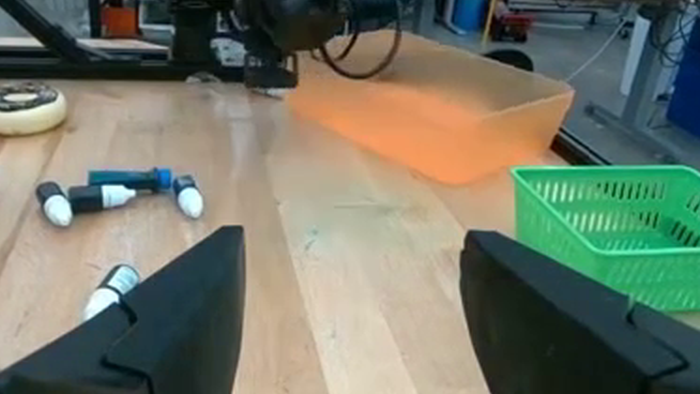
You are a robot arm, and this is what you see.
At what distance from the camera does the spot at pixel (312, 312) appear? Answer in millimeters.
375 mm.
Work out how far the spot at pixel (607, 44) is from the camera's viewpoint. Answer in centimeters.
463.5 cm.
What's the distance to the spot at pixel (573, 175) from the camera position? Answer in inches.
18.3 in.
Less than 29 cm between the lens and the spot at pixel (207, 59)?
Nope.
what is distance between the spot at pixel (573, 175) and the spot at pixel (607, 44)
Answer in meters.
4.655 m.
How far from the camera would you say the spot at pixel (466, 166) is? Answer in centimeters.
54.7 cm.
